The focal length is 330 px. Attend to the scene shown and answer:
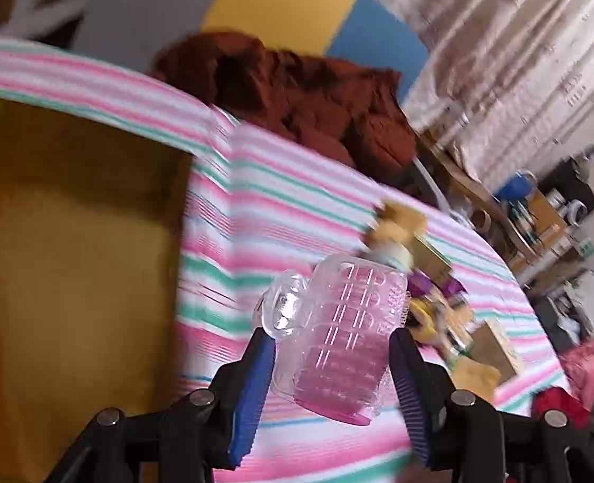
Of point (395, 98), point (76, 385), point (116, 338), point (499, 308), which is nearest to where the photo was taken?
point (76, 385)

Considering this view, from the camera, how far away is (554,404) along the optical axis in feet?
1.32

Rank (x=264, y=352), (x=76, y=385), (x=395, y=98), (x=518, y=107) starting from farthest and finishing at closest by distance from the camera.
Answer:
(x=518, y=107) > (x=395, y=98) > (x=76, y=385) > (x=264, y=352)

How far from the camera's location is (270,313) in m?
0.14

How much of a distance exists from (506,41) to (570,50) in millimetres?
461

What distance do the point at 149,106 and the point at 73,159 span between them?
0.525 ft

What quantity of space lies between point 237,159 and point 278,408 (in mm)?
305

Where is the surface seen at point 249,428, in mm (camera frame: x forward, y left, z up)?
(76, 14, -50)

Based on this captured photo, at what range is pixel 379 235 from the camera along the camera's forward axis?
1.413 feet

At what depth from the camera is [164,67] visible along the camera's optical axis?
53.7 centimetres

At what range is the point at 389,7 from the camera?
3.206 ft

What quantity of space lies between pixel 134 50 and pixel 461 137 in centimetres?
132.7

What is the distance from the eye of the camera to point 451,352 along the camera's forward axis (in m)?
0.35

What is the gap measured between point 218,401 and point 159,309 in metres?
0.16

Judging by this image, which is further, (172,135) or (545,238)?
(545,238)

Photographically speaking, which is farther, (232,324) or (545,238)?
(545,238)

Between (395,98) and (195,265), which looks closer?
(195,265)

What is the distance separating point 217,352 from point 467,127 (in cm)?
143.7

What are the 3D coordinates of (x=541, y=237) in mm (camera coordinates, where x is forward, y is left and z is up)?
(1823, -1725, 41)

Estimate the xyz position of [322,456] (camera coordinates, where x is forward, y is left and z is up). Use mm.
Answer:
(194, -14, -153)

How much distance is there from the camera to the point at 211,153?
0.37 metres

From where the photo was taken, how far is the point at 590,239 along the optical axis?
2.03 metres

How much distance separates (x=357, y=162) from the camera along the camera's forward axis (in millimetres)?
950
